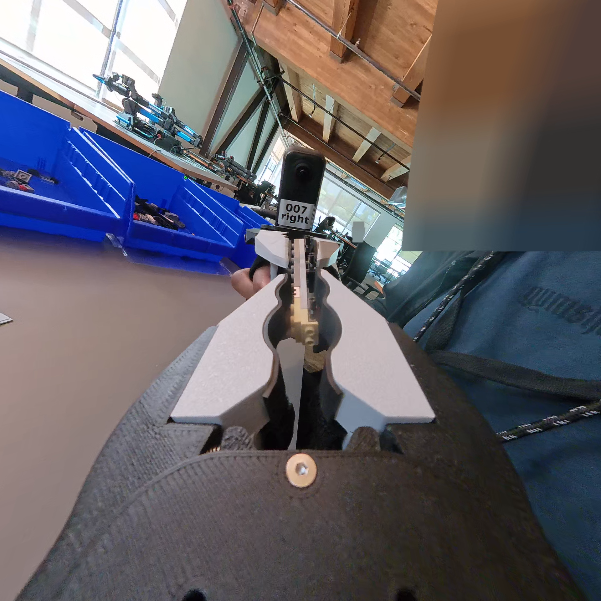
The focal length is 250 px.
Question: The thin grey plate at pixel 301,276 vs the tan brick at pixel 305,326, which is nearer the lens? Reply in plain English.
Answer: The tan brick is in front.

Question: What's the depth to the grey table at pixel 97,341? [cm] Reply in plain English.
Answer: 23.9 cm, roughly.

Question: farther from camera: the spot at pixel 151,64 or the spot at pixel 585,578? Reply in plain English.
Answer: It's the spot at pixel 151,64.

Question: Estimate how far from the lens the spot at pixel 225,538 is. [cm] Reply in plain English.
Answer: It's roughly 4.2 cm from the lens.

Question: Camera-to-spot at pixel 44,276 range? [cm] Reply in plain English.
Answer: Estimated at 27.0 cm.

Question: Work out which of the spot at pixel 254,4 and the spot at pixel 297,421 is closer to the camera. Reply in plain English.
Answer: The spot at pixel 297,421 is nearer the lens.

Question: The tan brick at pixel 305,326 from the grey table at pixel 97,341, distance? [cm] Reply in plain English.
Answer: About 23.2 cm.

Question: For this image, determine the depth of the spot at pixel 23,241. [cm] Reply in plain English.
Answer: It's about 29.7 cm away.

